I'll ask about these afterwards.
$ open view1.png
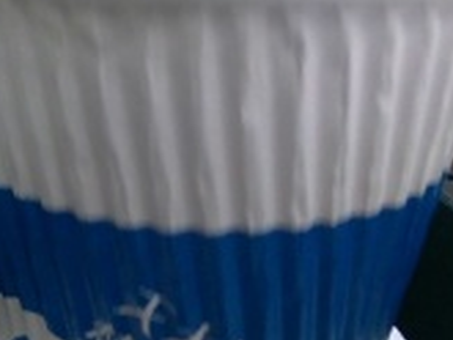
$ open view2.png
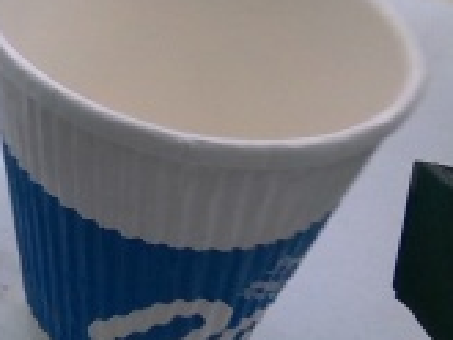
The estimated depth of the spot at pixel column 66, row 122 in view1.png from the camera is 2.3 inches.
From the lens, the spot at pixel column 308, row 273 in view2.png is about 7.5 inches away.
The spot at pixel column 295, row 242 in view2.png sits 4.1 inches from the camera.
